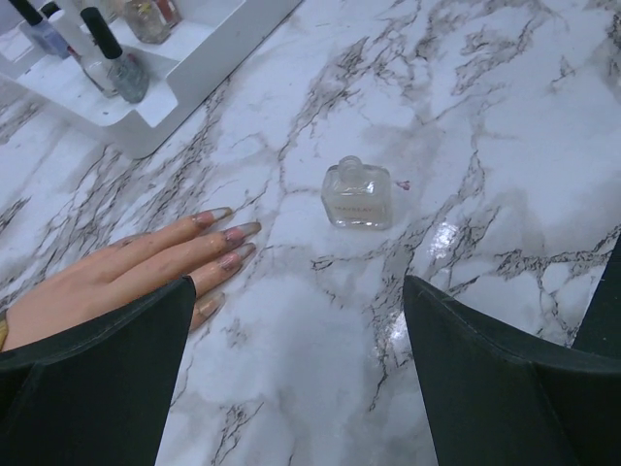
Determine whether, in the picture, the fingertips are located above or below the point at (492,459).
The fingertips appear above the point at (492,459) in the picture.
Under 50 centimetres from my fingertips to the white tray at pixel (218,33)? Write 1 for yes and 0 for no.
1
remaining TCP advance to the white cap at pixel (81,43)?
About 24.6 centimetres, forward only.
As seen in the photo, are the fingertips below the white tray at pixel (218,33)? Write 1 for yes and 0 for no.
1.
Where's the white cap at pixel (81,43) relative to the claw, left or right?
For the white cap at pixel (81,43), it's left.
